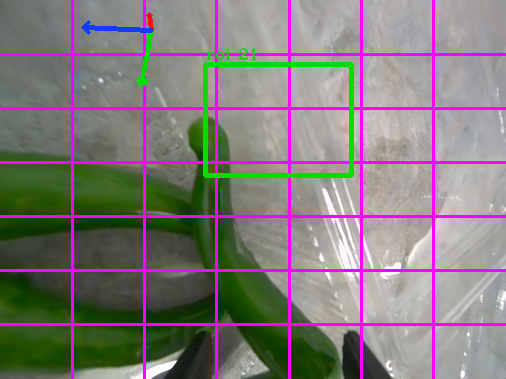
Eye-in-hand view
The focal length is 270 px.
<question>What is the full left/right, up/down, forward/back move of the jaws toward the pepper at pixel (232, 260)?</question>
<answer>0.015 m to the left, then 0.030 m up, then 0.005 m forward</answer>
